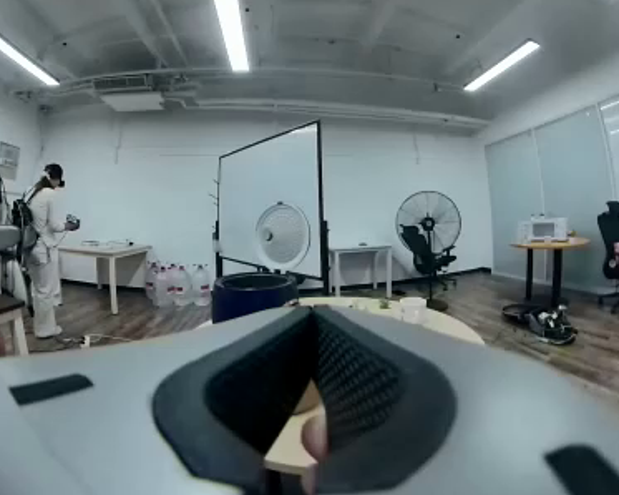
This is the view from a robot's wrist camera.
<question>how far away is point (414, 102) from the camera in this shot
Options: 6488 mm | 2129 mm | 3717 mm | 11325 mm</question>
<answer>3717 mm</answer>
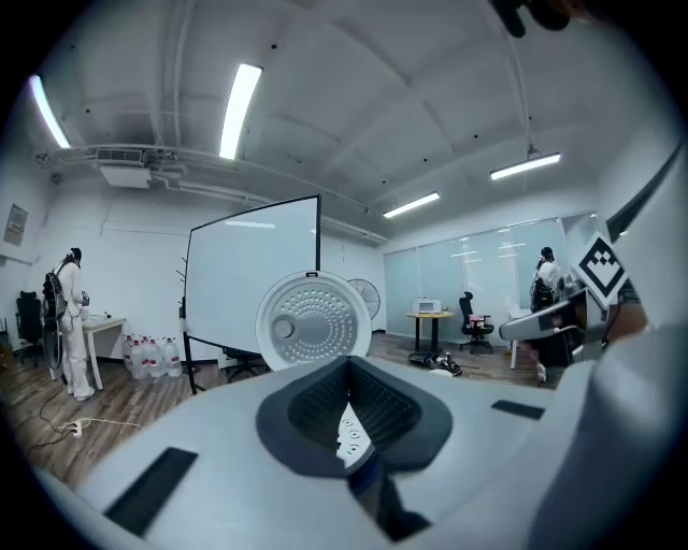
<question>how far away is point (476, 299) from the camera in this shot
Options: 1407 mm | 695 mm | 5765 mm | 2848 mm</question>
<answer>2848 mm</answer>
